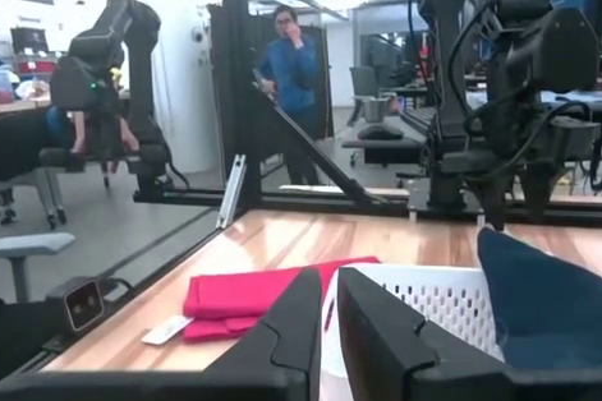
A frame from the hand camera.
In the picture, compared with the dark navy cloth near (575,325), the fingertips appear higher.
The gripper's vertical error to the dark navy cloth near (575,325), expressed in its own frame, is 11 cm down.
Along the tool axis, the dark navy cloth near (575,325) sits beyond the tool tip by 13 cm.
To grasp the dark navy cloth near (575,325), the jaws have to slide right.
